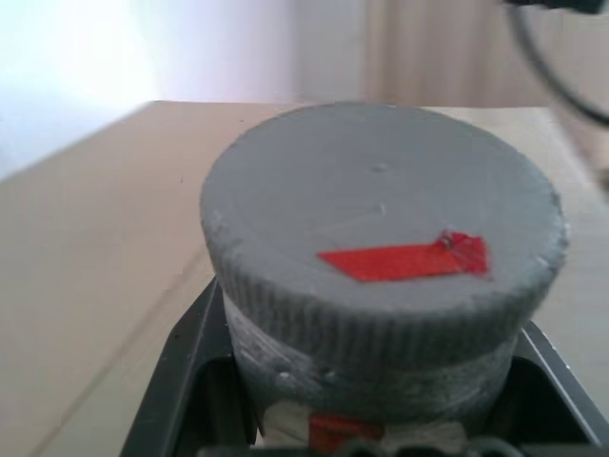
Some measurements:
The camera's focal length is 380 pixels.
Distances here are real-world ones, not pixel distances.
Q1. Distance between the spot at (x=95, y=384) and the spot at (x=540, y=360) please
A rough figure will do. Don't use digits.
A1. Eleven inches

Q2. How far from the camera would you say the spot at (x=95, y=384) is? A rough figure will do. Don't use digits.
A2. Ten inches

Q3. How far is it from the spot at (x=302, y=433) over to the spot at (x=594, y=415)? A rough figure will do. Don't use digits.
A3. Two inches

Q4. What depth would a depth sensor at the camera report for the spot at (x=444, y=389)? A rough figure will do. Don't use digits.
A4. Two inches

